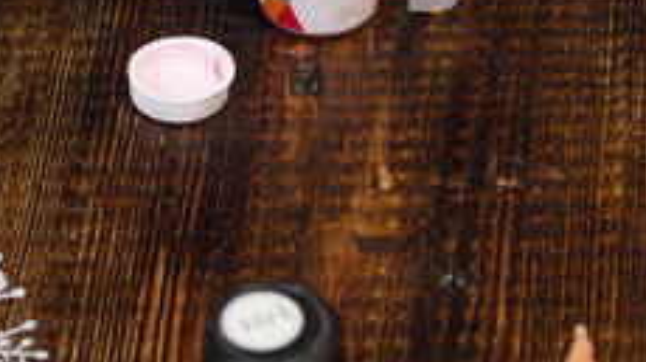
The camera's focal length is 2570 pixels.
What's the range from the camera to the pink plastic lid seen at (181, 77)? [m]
about 0.740 m
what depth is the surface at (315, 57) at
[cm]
about 75.1 cm
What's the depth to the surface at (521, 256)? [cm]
about 67.8 cm
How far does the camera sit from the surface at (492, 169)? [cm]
about 70.4 cm
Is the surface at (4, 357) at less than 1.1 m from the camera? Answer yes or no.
yes
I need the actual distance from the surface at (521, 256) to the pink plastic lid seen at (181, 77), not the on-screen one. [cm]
about 12.0 cm
